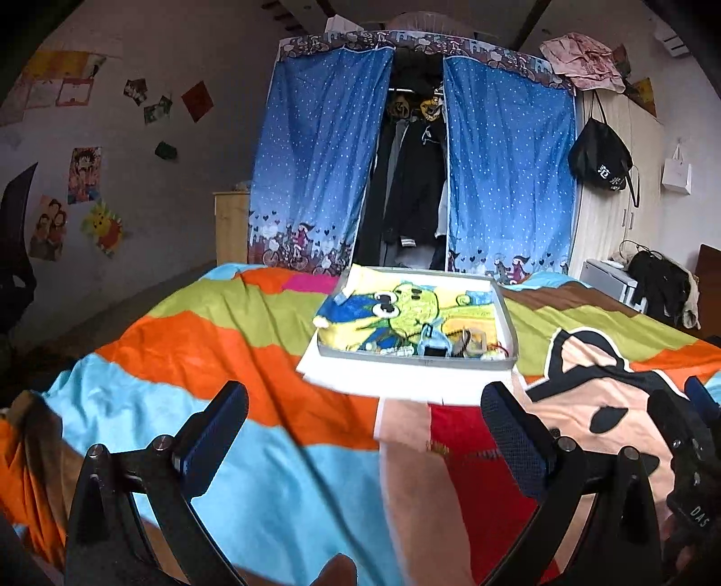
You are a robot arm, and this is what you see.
From where this photo was taken, how far away is the spot at pixel (311, 207)?
49.2 in.
Find the tray. Give the pixel, then the depth in inches. If something is missing from the image, reply "missing".
(504, 311), 19.9 in
